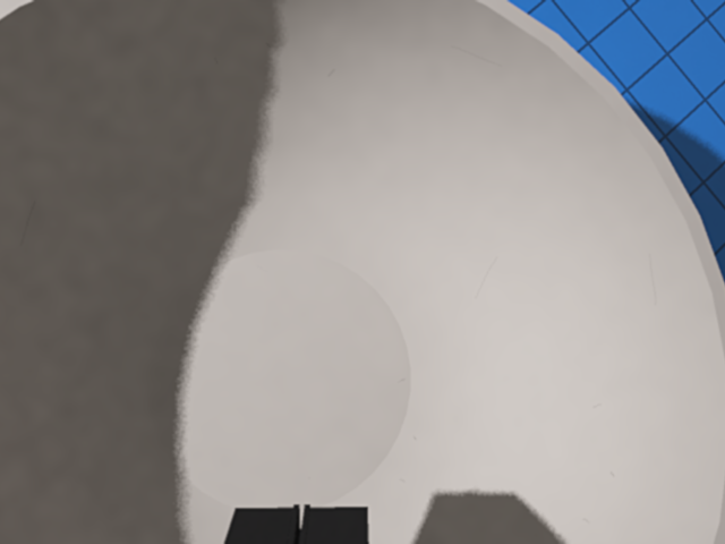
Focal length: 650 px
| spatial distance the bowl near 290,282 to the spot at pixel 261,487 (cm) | 5.0 |
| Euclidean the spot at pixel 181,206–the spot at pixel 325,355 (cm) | 5.0 |
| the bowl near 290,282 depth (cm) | 16.2 |
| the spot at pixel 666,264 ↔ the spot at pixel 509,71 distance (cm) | 4.9 |
